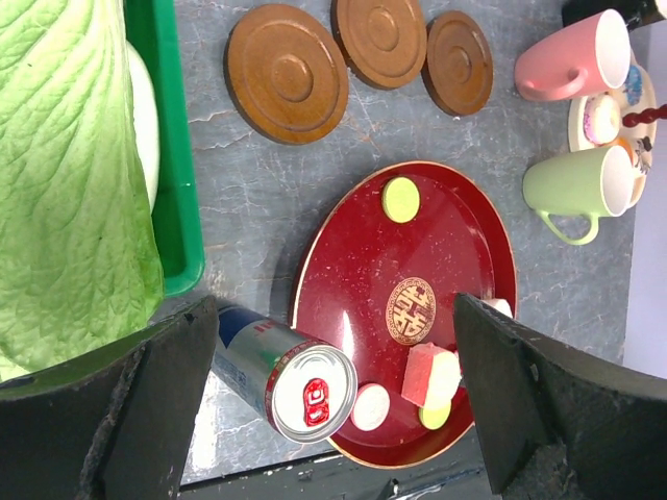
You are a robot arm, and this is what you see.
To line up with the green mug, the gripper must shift right.
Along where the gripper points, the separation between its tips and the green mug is 27.0 cm.
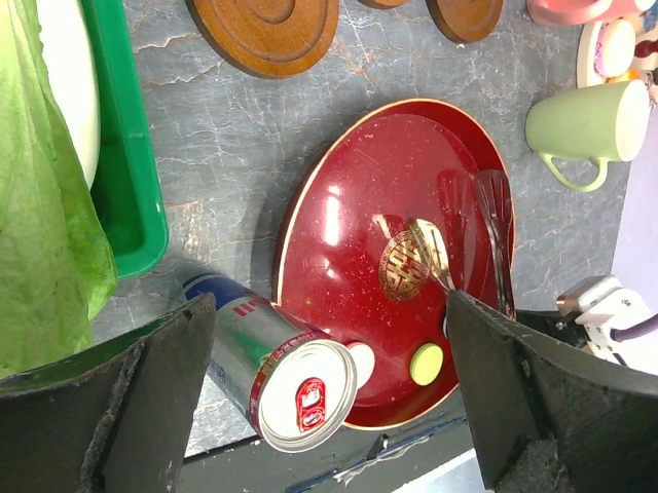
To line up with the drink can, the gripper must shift left.
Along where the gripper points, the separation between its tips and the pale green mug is 27.9 cm.
